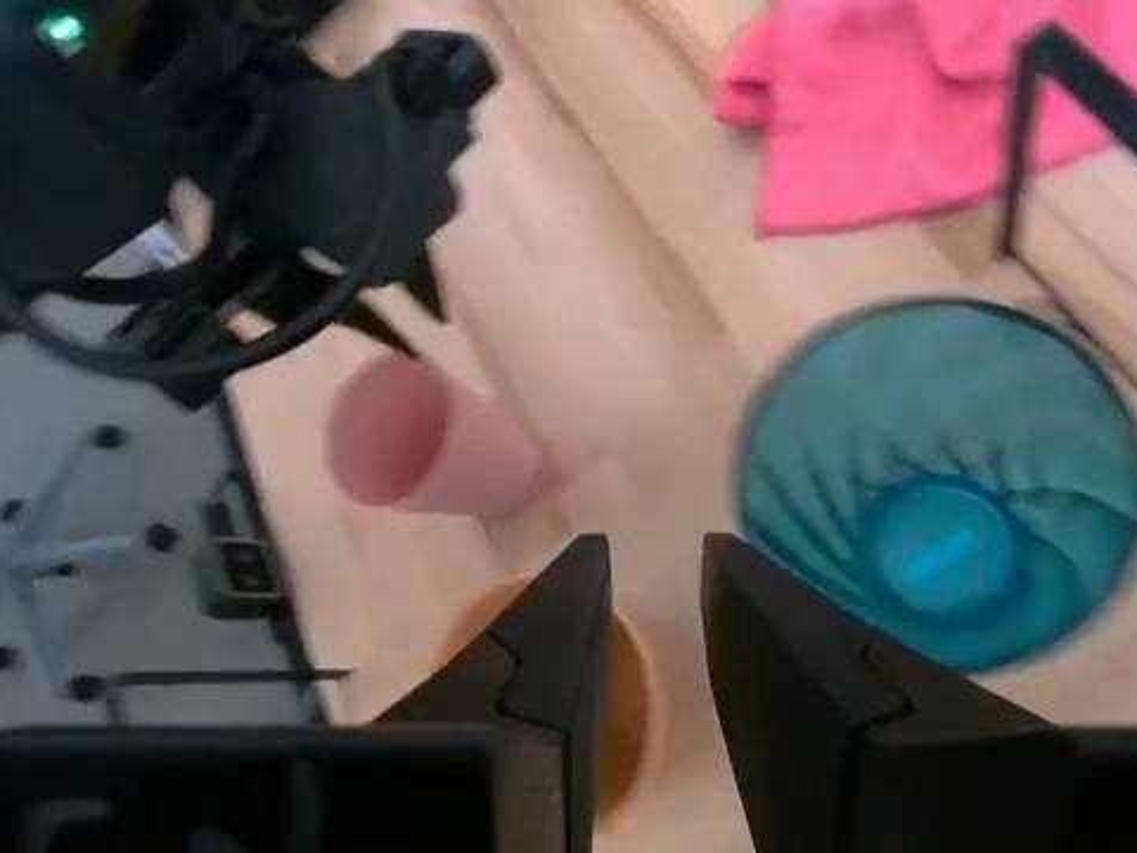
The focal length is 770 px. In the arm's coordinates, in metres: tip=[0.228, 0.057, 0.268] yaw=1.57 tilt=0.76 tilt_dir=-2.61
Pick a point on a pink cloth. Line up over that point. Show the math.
Pink cloth: pixel (870, 79)
Where the gripper would land: (885, 626)
Error right in the image ~ 0.020 m
Error up in the image ~ 0.296 m
Image right, in the arm's axes = (cos(yaw), sin(yaw)) = (cos(1.57), sin(1.57)) = (0.001, 1.000)
Image up, in the arm's axes = (-sin(yaw), cos(yaw)) = (-1.000, 0.001)
Move = error right * image right + error up * image up = 0.020 * (0.001, 1.000) + 0.296 * (-1.000, 0.001) = (-0.296, 0.020) m
Target = tip + move = (0.228, 0.057) + (-0.296, 0.020) = (-0.068, 0.077) m
Length of the move = sqrt((-0.296)**2 + 0.020**2) = 0.297 m
Lined up already (within 0.02 m)? 0.297 >= 0.02, so no
